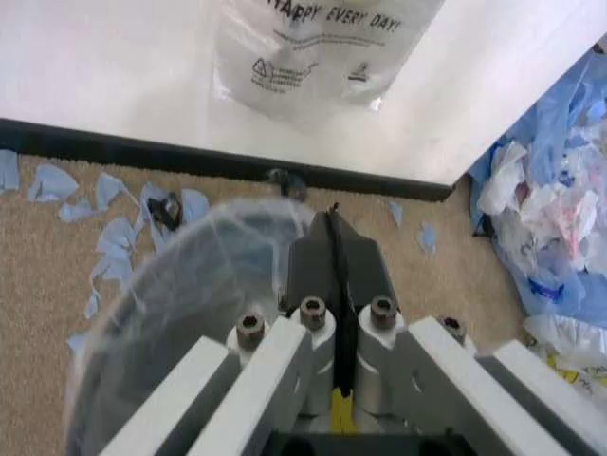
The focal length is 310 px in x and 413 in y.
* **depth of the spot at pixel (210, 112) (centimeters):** 49.8
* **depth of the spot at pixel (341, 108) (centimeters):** 55.1
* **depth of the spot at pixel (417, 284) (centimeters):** 72.6
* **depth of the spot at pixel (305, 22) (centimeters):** 36.6
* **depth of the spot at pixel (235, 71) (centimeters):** 39.4
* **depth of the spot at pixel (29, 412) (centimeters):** 37.0
